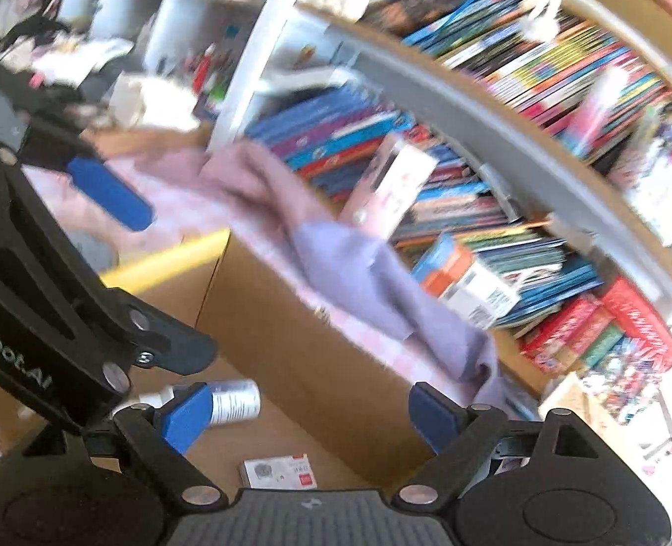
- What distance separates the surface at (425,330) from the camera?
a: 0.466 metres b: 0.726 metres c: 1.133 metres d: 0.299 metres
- a
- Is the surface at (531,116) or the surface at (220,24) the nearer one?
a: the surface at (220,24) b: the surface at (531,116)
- b
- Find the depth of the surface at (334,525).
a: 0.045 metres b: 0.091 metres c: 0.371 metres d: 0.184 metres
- a
